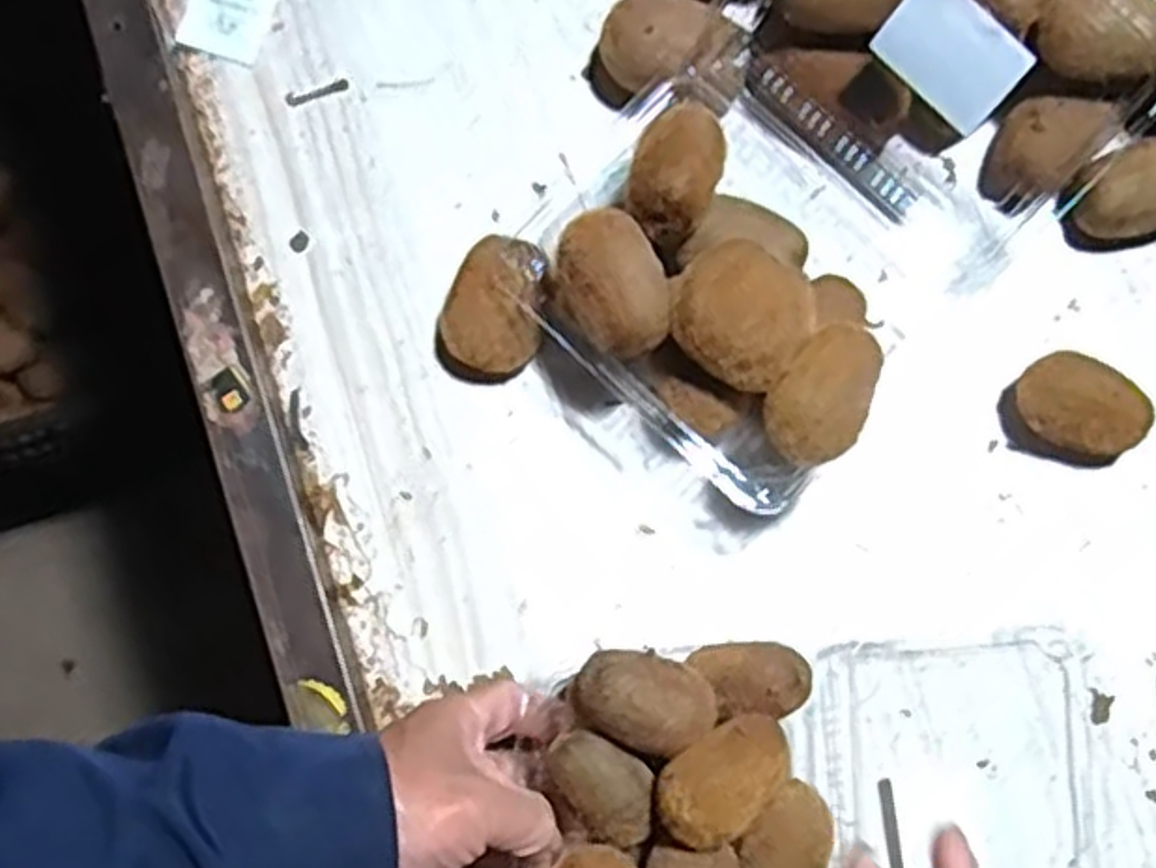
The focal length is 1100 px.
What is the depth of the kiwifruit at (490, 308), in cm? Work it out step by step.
Endpoints: (490, 235), (490, 383)
True size ≈ 7.0 cm
Apparent size = 383 − 235 = 148 px
Distance from the camera = focal length × true size ÷ apparent size = 1100 × 7.0 ÷ 148 = 52.0 cm
